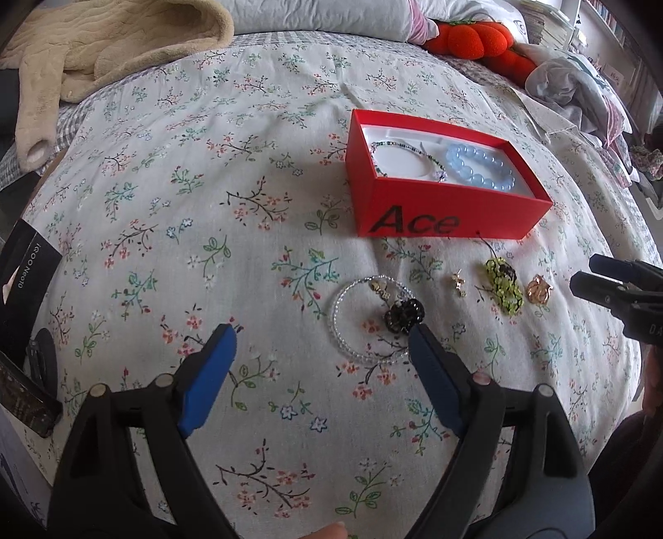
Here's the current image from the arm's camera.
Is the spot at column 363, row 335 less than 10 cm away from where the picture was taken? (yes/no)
no
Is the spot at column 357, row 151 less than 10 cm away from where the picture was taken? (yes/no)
no
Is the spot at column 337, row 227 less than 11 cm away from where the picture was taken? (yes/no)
no
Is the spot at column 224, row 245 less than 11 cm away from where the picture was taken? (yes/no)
no
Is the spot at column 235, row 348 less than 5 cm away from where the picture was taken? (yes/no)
no
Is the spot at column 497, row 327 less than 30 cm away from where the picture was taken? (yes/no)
yes
